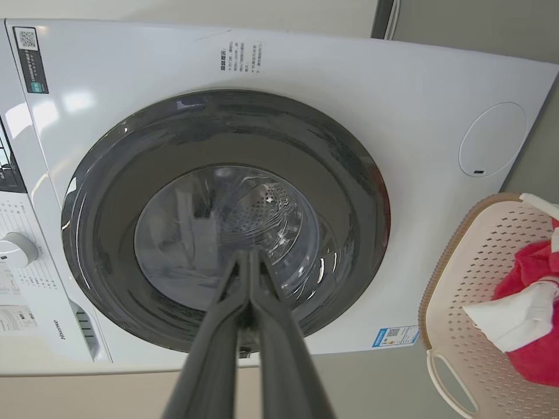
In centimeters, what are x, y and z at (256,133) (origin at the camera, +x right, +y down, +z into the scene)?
(-3.0, -9.7, 37.7)

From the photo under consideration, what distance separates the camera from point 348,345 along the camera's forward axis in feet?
2.255

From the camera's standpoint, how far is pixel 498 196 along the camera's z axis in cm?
41.1

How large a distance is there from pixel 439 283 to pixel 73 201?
1.979ft

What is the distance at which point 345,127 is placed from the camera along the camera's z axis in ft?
1.414

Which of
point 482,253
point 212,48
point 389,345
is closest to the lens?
point 212,48

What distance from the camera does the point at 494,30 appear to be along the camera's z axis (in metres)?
0.584

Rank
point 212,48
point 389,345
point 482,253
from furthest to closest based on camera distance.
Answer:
point 389,345, point 482,253, point 212,48

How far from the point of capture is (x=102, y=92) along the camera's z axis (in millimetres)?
350

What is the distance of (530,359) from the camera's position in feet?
1.256

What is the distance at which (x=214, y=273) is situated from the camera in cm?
55.4

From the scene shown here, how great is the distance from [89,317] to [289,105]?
1.755 ft

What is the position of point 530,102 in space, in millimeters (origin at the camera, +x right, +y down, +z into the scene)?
(379, -161, 478)

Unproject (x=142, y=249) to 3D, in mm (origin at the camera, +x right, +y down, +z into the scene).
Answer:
(-231, 67, 460)

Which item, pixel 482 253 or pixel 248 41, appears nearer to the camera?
pixel 248 41

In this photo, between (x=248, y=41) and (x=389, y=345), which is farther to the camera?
(x=389, y=345)

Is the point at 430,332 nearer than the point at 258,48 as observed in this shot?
No

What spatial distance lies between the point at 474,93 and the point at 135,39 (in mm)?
462

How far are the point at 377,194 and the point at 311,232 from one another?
0.421 ft

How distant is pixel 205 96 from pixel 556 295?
48.2cm

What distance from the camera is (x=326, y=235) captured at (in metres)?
0.502

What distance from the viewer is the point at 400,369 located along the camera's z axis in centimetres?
80.7

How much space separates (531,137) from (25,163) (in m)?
0.790
